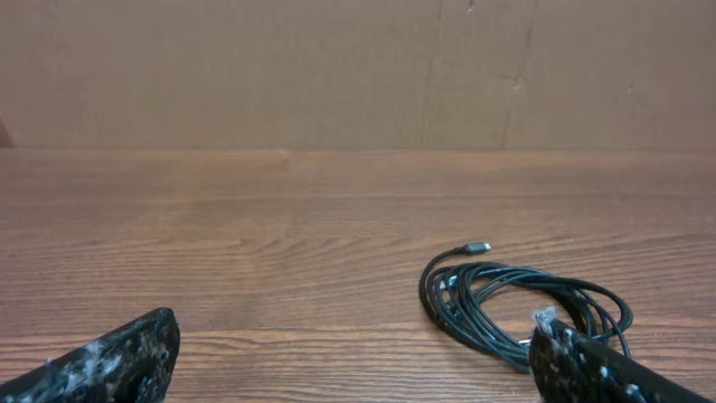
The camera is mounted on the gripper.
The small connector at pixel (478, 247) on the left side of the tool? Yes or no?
No.
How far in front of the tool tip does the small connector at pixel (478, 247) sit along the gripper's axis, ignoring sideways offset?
250 mm.
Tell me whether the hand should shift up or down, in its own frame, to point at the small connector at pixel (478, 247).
Down.
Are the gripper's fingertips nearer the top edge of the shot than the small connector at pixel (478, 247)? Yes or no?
No.
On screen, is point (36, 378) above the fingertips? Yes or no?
No.
